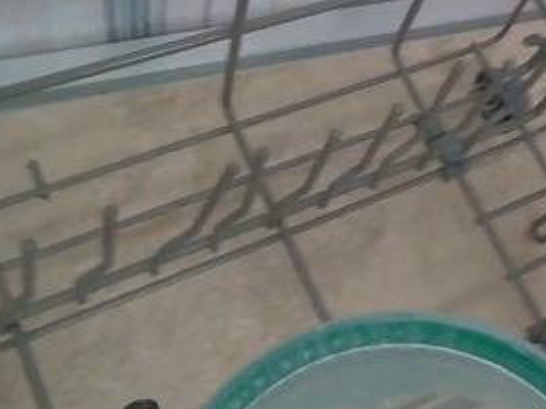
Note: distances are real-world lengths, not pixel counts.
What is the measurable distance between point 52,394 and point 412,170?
19.7cm

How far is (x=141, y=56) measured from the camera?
39.6 cm

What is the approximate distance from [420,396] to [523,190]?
33.7cm

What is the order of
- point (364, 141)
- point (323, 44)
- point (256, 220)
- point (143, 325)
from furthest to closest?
point (323, 44) → point (364, 141) → point (256, 220) → point (143, 325)

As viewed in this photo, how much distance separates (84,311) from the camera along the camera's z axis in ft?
1.148

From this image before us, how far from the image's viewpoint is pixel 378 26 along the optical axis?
1.464ft

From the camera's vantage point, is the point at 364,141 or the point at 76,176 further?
the point at 364,141

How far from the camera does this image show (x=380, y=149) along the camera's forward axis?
401 millimetres

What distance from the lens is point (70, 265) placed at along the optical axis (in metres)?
0.357

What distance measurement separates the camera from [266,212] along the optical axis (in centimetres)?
37.9

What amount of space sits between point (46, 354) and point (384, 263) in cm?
15.5

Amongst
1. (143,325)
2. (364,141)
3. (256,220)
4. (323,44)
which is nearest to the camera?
(143,325)

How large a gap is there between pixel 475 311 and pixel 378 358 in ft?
0.974

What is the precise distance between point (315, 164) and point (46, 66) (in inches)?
5.79

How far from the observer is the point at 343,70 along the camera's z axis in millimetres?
417

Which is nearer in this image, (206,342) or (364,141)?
(206,342)

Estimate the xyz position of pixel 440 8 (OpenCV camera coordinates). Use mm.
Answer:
(102, -120, 458)

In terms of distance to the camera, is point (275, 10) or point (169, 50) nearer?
point (169, 50)

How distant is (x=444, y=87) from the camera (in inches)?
16.46

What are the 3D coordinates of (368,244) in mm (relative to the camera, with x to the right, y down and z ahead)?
(48, 19, 379)

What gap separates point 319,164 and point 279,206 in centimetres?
2.8

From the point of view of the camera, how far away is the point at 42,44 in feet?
1.363

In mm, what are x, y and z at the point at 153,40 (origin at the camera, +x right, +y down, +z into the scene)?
(-63, -89, 426)
